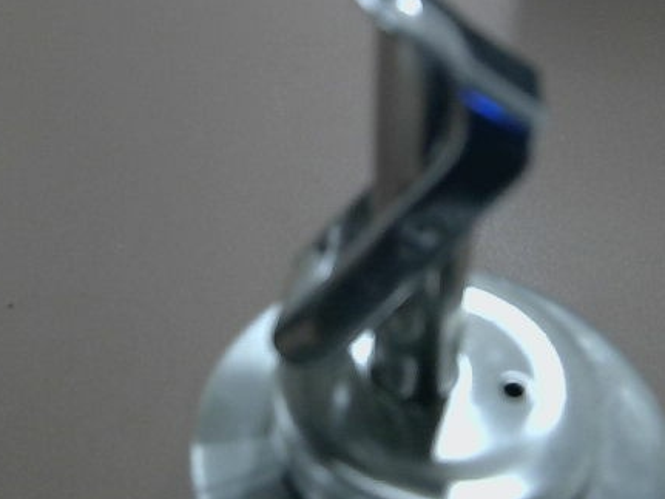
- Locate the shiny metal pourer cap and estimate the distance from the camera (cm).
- x=434, y=144, 11.9 centimetres
